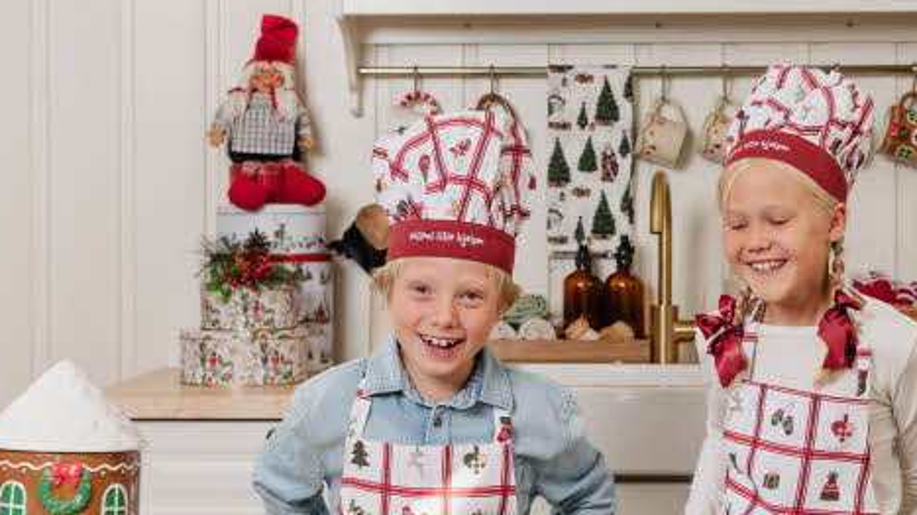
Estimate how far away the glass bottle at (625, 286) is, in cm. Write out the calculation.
Endpoints: (622, 235), (640, 339)
Real size ~ 20.9 cm
Size in the image = sqrt((640 - 622)**2 + (339 - 235)**2) = 106 px
Focal length ~ 1670 px
Distance from the camera = focal length * real size / size in the image = 1670 * 20.9 / 106 = 329.3 cm
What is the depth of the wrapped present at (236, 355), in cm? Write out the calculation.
Endpoints: (178, 358), (308, 359)
Real size ~ 23.8 cm
Size in the image = sqrt((308 - 178)**2 + (359 - 358)**2) = 130 px
Distance from the camera = focal length * real size / size in the image = 1670 * 23.8 / 130 = 305.7 cm
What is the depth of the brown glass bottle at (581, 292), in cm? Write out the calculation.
Endpoints: (584, 244), (584, 321)
Real size ~ 15.3 cm
Size in the image = 321 - 244 = 77 px
Distance from the camera = focal length * real size / size in the image = 1670 * 15.3 / 77 = 331.8 cm
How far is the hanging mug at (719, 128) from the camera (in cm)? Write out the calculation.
Endpoints: (726, 93), (708, 160)
Real size ~ 13.7 cm
Size in the image = sqrt((726 - 708)**2 + (160 - 93)**2) = 69 px
Distance from the camera = focal length * real size / size in the image = 1670 * 13.7 / 69 = 331.6 cm
